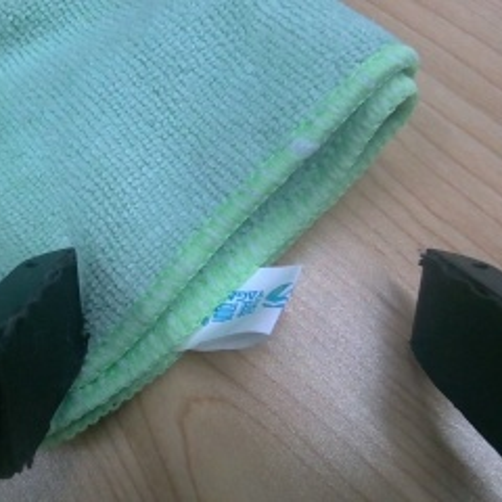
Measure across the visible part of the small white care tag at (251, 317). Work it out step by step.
Physical size ≈ 1.0 cm
Edges: (229, 295), (267, 334)
Apparent size = √((267 − 229)² + (334 − 295)²) = 54 px
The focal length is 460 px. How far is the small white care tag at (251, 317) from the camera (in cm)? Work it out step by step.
Depth = focal length × physical size ÷ apparent size = 460 × 1.0 ÷ 54 = 8.5 cm
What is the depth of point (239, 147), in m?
0.09
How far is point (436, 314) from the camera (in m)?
0.08
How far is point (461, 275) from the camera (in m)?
0.08
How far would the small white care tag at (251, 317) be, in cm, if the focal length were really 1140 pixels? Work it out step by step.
Depth = focal length × physical size ÷ apparent size = 1140 × 1.0 ÷ 54 = 21.1 cm
